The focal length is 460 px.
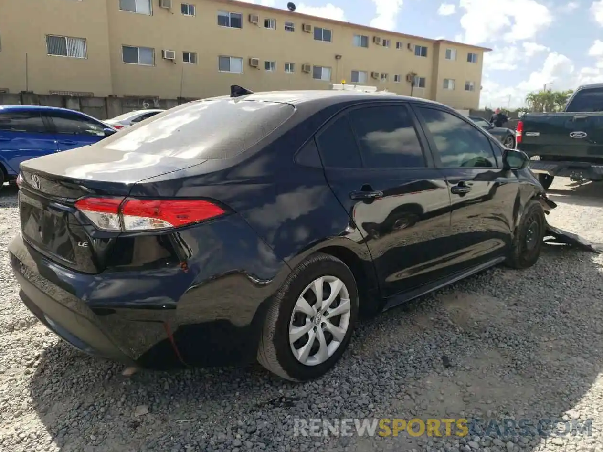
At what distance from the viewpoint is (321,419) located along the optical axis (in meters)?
2.41

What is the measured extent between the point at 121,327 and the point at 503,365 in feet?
7.47

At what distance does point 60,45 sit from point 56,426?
22.4 m

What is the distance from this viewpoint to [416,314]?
363 centimetres

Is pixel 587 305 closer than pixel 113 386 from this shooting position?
No

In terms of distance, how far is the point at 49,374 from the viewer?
273 cm

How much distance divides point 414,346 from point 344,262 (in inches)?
32.4

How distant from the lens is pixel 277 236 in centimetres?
235

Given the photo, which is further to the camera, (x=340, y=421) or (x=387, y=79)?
(x=387, y=79)

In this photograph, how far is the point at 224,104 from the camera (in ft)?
10.1

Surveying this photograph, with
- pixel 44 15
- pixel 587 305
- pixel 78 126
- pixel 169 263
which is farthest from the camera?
pixel 44 15

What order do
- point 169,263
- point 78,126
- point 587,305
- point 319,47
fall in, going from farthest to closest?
point 319,47
point 78,126
point 587,305
point 169,263

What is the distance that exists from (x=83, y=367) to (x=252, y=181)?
1.60m

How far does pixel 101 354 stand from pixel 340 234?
4.52 ft

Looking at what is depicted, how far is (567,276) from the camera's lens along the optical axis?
14.7 feet

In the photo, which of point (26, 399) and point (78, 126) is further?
point (78, 126)

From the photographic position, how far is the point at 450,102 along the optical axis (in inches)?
1449

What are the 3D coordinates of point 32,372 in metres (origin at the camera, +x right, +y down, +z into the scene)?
(-1.59, 0.87, 2.75)

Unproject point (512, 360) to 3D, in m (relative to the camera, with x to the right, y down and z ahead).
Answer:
(1.35, 0.86, 2.98)

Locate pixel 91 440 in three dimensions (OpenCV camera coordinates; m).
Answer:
(-1.00, 1.02, 2.22)

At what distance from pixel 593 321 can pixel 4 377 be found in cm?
405

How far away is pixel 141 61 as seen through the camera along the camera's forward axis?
895 inches

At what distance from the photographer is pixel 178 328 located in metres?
2.15
